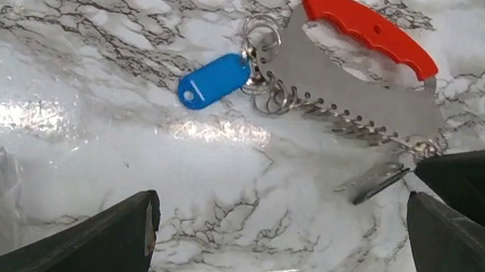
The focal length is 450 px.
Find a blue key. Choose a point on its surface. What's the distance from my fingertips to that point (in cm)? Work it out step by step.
Where the fingertips would meet: at (280, 202), depth ≈ 14.9 cm
Blue key: at (224, 75), depth ≈ 27.0 cm
Ahead = object depth - fingertip depth = 27.0 - 14.9 = 12.1 cm
Right of the fingertips ≈ -3.9 cm
Down from the fingertips ≈ -6.2 cm
Distance = √(ahead² + right² + down²) = √(12.1² + (-3.9)² + (-6.2)²) = 14.1 cm
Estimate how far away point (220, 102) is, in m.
0.279
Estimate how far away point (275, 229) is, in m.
0.297
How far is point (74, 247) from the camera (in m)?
0.095
